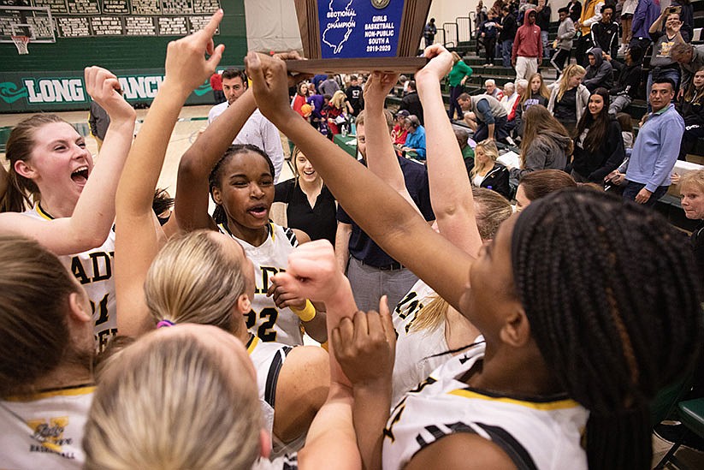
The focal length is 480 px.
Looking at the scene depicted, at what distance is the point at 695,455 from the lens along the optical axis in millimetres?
2590

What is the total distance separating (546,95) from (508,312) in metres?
8.11

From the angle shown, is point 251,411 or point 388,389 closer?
point 251,411

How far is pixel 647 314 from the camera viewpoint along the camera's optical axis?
2.20 ft

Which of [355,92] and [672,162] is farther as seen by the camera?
[355,92]

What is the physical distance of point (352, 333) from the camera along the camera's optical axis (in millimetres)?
1009

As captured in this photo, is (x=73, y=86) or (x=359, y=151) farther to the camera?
(x=73, y=86)

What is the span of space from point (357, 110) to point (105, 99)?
1105 cm

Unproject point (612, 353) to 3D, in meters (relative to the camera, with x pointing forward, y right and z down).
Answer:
(0.68, 0.37, 0.17)

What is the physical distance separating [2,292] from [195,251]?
0.35 metres

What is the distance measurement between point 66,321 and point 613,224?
97cm

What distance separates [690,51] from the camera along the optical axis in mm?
6070

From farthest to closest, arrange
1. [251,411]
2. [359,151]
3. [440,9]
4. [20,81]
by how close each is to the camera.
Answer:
[440,9]
[20,81]
[359,151]
[251,411]

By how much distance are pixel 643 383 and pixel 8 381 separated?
40.2 inches

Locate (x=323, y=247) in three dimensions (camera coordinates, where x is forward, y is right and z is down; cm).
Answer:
(108, -6, 3)

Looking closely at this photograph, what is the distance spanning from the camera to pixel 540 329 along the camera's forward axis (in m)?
0.74

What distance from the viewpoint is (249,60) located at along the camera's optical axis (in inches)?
41.2

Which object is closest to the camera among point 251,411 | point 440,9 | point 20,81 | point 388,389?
point 251,411

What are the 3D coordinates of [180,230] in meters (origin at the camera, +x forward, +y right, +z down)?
(1.56, -0.55, -0.01)

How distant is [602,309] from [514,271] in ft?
0.46

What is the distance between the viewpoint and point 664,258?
2.25 feet

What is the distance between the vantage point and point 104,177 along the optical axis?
1304mm

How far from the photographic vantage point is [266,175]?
1938 millimetres
